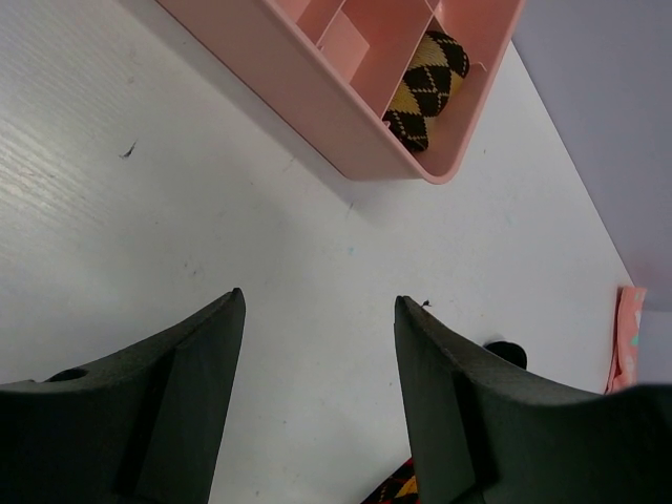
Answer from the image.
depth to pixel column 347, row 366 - 33.5 cm
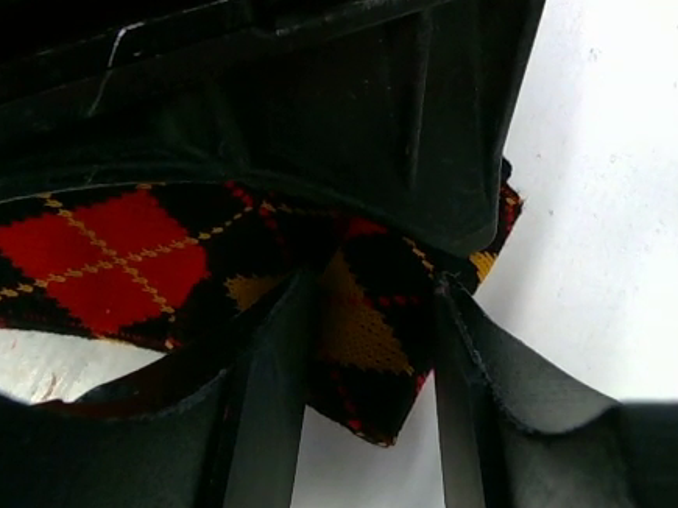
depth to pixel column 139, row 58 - 7.9 cm
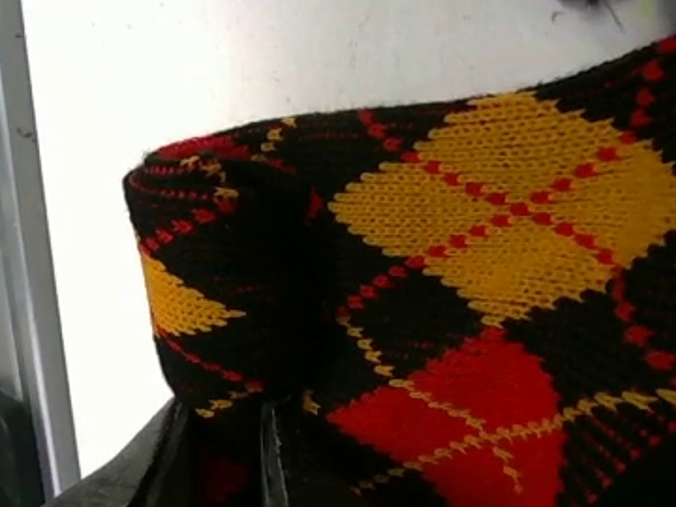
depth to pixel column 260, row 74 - 14.9 cm
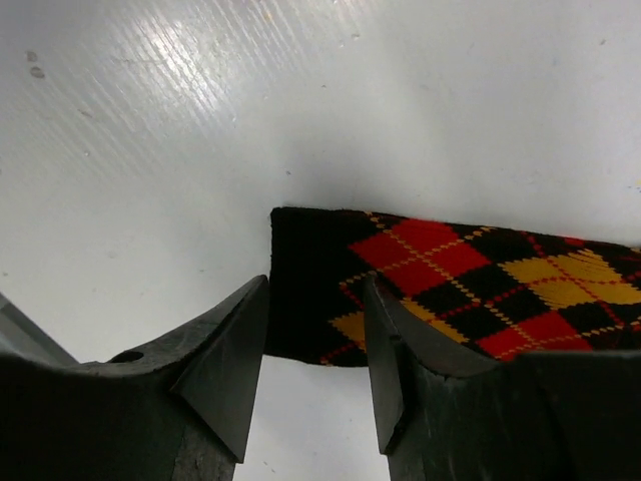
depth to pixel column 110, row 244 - 16.6 cm
